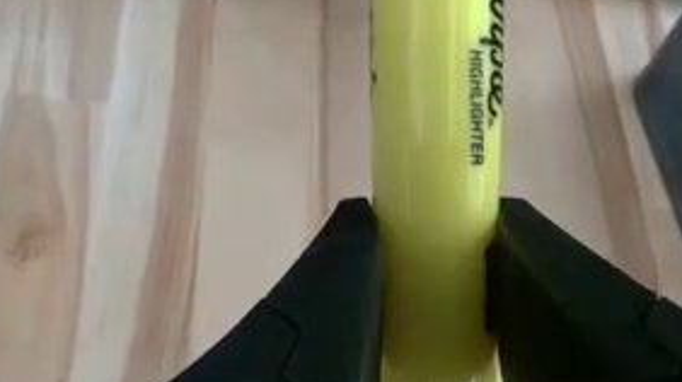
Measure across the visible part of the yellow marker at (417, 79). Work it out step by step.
Real size ≈ 1.6 cm
Edges: (373, 79), (501, 79)
Size in pixels = 501 − 373 = 128 px
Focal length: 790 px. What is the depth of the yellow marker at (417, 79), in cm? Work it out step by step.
Distance = focal length × real size ÷ size in pixels = 790 × 1.6 ÷ 128 = 9.9 cm
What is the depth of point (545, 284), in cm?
7.9
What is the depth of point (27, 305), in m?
0.303
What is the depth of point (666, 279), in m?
0.381
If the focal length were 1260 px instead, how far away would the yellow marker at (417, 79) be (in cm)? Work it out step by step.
Distance = focal length × real size ÷ size in pixels = 1260 × 1.6 ÷ 128 = 15.8 cm
